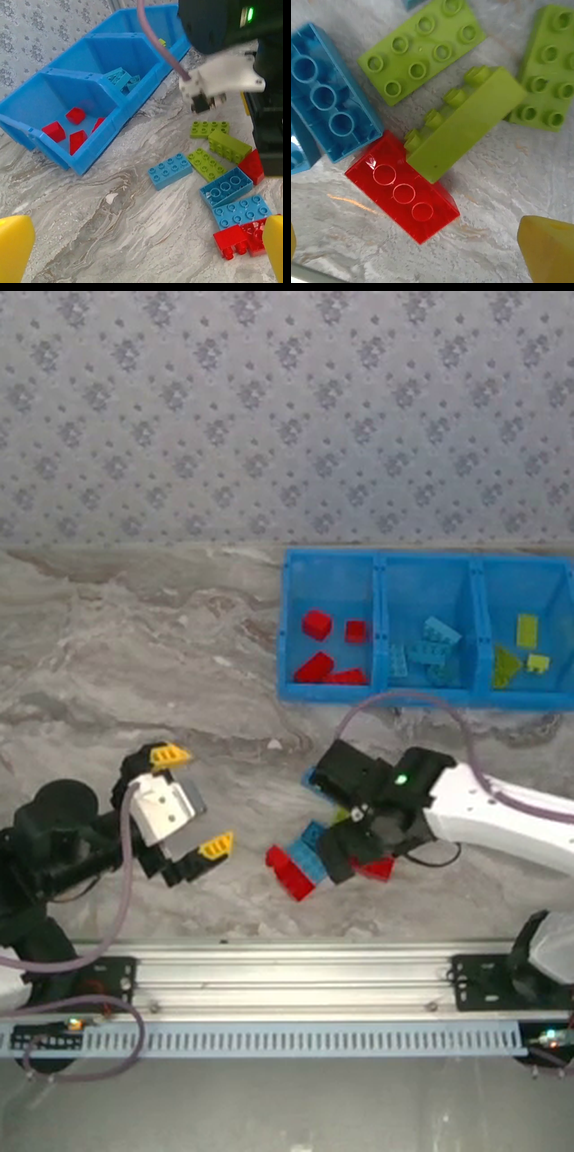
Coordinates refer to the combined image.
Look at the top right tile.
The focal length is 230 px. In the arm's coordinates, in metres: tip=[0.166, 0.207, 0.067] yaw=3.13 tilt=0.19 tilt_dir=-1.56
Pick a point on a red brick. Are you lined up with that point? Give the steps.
Red brick: pixel (402, 193)
Spot straight below the gripper: (405, 188)
Offset right in the picture ≈ -0.002 m
Offset up in the picture ≈ -0.003 m
Picture right, in the arm's axes = (cos(yaw), sin(yaw)) = (cos(3.13), sin(3.13)) = (-1.000, 0.012)
Picture up, in the arm's axes = (-sin(yaw), cos(yaw)) = (-0.012, -1.000)
Move = offset right * picture right + offset up * picture up = -0.002 * (-1.000, 0.012) + (-0.003) * (-0.012, -1.000) = (0.002, 0.003) m
Target = tip + move = (0.166, 0.207) + (0.002, 0.003) = (0.168, 0.210) m
Distance to move = sqrt(0.002^2 + 0.003^2) = 0.004 m
Lined up (within 0.02 m)? 0.004 < 0.02, so yes
